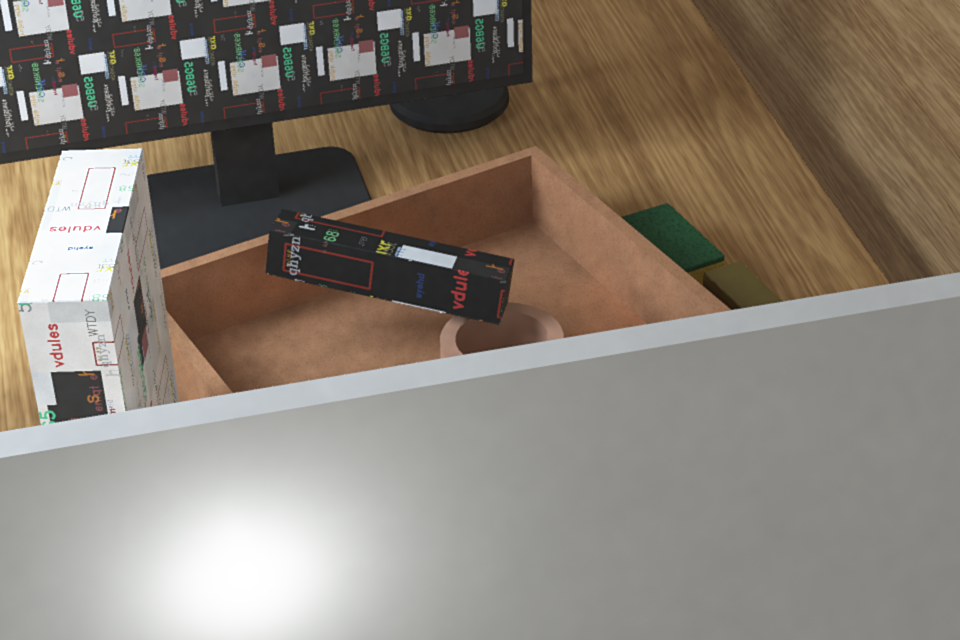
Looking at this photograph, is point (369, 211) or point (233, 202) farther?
point (233, 202)

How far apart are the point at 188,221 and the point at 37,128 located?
168 millimetres

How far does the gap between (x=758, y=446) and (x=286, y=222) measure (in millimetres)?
724

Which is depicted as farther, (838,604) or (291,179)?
(291,179)

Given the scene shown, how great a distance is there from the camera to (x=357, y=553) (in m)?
1.10

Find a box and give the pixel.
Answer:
[389,266]

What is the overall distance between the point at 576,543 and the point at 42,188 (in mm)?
1059

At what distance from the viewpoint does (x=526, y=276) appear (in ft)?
6.21

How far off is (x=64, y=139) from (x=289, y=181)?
22.8cm

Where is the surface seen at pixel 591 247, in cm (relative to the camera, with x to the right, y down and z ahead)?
(9.8, -6.4, 187.6)

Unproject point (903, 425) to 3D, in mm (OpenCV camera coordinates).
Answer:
(225, 56, 1135)

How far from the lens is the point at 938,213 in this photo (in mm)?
1930

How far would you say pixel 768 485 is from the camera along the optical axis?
113.6 cm

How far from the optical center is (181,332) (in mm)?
1718

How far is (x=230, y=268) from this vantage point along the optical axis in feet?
5.95

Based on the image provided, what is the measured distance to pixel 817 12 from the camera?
7.062 ft

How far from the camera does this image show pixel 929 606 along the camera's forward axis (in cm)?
122.0

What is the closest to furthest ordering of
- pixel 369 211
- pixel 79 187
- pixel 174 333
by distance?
pixel 79 187 < pixel 174 333 < pixel 369 211
